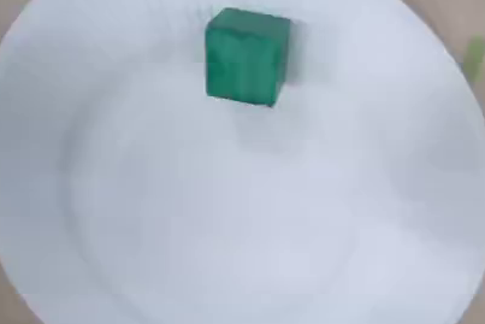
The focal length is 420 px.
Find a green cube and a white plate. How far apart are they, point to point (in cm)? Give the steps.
Green cube: at (246, 56), depth ≈ 10.9 cm
White plate: at (126, 249), depth ≈ 17.2 cm
Offset in the image plane ≈ 7.5 cm
Depth offset = 17.2 − 10.9 = 6.3 cm
Total distance = √(offset in the image plane² + depth offset²) = √(7.5² + 6.3²) = 9.8 cm
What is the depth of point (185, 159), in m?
0.15
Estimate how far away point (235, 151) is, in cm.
14.9
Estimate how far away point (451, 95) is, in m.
0.12
